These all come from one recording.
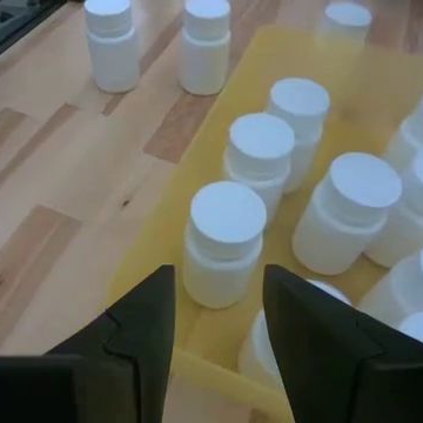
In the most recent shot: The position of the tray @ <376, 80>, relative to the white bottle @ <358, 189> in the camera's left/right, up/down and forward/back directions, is 59 millimetres to the right, 88 millimetres up and 99 millimetres forward.
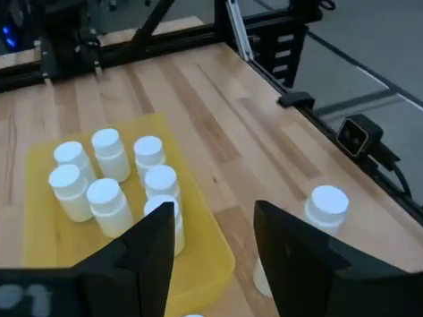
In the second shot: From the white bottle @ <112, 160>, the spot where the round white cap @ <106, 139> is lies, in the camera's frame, 7 millimetres to the left, 26 millimetres up and 5 millimetres back.
